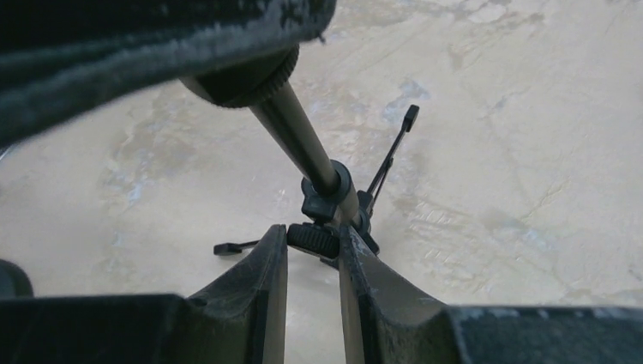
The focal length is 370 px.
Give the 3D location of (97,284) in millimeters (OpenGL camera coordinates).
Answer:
(-184, -84, -299)

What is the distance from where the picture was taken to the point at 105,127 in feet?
1.224

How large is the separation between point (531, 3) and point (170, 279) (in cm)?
46.2

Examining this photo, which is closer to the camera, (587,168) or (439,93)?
(587,168)

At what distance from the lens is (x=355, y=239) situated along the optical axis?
12.3 cm

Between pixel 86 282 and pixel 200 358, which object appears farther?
pixel 86 282

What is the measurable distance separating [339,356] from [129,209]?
8.68 inches

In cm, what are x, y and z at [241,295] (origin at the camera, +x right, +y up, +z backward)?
(-1.7, -2.4, -7.7)

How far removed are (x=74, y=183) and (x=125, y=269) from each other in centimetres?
10.9

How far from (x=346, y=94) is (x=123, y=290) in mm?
266

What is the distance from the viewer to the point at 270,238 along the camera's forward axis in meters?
0.122

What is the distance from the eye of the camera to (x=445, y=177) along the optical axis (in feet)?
1.056

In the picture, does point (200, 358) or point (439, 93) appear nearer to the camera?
point (200, 358)

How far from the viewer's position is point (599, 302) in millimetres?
267

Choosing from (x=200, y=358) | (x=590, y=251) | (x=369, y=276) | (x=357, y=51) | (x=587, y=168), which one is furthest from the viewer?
(x=357, y=51)

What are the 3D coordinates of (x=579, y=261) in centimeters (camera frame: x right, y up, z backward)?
(19.6, -6.0, -28.1)

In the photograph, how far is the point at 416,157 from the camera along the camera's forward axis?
1.092ft

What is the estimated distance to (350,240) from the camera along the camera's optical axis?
0.125m

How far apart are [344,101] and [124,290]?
256mm

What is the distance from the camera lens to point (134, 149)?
1.177ft

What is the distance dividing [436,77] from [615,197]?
7.28 inches

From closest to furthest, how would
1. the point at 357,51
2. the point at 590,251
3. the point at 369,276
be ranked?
the point at 369,276, the point at 590,251, the point at 357,51

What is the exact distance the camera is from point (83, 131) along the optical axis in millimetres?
373
